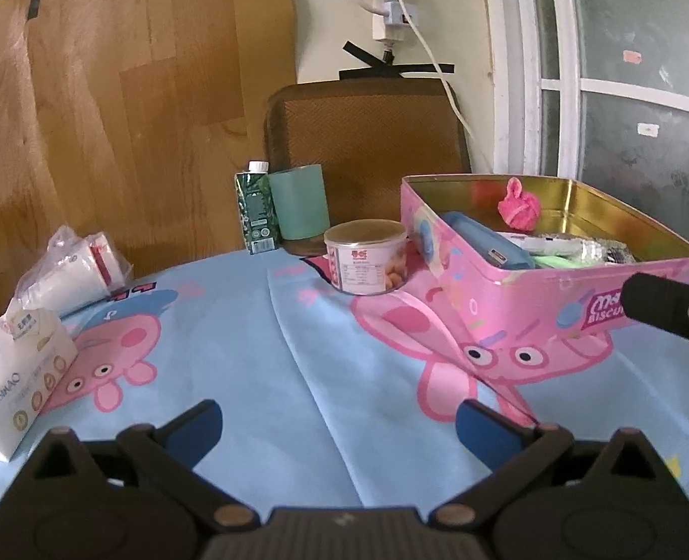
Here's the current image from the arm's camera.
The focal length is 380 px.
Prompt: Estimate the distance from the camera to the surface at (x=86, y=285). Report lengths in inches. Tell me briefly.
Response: Its depth is about 15.4 inches.

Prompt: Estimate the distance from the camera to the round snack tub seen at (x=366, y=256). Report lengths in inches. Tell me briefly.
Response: Its depth is about 13.6 inches.

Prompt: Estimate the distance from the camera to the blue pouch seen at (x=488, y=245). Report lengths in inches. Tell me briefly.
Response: Its depth is about 13.2 inches.

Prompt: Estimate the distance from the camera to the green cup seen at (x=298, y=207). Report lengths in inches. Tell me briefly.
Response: Its depth is about 20.1 inches.

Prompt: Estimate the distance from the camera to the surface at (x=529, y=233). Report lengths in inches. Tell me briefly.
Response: Its depth is about 19.8 inches.

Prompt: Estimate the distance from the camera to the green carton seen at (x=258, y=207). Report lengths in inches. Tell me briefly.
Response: Its depth is about 19.8 inches.

